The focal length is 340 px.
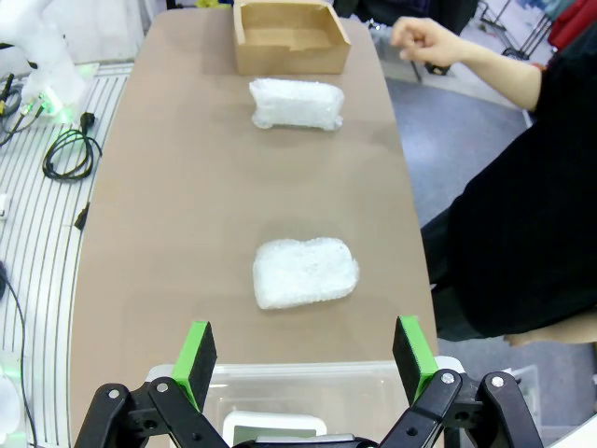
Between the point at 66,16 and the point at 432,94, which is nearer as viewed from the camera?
the point at 66,16

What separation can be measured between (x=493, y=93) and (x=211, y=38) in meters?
2.520

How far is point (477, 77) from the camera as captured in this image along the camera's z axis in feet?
7.765

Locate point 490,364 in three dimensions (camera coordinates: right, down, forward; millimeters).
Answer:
(974, 679, 1454)

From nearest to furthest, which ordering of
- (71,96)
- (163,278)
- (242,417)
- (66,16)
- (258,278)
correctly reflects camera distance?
(242,417) < (258,278) < (163,278) < (71,96) < (66,16)

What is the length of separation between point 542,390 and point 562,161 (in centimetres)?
174.6

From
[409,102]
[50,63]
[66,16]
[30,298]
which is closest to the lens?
[30,298]

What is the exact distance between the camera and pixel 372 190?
24.31 inches

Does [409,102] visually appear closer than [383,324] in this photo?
No

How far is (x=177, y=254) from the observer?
1.692 feet

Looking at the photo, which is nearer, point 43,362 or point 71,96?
point 43,362

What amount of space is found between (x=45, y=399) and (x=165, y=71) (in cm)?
74.8

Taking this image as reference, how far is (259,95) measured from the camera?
1.863ft

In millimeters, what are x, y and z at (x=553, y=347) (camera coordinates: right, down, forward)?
(1527, 698, 1549)

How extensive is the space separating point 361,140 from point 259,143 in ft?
0.668

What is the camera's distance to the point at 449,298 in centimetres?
73.7

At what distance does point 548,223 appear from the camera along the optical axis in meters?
0.440

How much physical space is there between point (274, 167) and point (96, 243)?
34.0cm

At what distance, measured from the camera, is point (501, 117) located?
2.229 metres

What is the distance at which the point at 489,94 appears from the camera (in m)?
2.308

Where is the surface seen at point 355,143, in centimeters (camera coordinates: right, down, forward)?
(11.3, -17.5, 65.6)

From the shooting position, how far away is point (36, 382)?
0.493 metres

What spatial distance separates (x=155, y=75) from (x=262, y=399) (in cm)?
68.2
